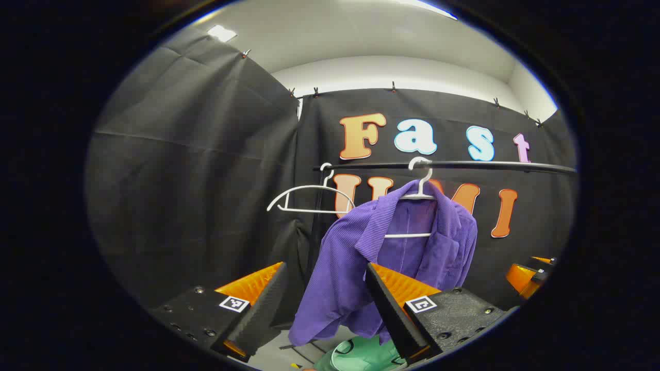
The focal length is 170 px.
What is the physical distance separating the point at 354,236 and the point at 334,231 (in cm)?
4.0

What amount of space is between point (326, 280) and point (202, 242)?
1.666 feet

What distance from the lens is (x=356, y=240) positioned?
297 mm

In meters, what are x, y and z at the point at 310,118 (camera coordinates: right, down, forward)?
(-0.135, -0.542, 1.033)

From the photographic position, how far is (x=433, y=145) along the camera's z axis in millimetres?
691

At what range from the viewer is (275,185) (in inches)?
34.11

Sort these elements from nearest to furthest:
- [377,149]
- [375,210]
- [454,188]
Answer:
[375,210]
[454,188]
[377,149]

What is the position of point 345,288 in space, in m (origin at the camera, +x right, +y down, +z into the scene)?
(0.034, 0.239, 0.287)

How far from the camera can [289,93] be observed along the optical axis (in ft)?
3.170

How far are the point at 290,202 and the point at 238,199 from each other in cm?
36.1

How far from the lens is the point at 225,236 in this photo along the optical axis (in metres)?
0.565

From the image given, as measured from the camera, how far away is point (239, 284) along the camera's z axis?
87 mm

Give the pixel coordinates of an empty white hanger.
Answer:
[307,198]

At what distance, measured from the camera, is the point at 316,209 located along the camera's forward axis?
36.83 inches

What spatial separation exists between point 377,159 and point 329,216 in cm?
44.0

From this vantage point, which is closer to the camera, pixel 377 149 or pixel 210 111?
pixel 210 111

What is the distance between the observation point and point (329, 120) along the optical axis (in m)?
0.962

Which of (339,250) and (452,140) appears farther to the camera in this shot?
(452,140)
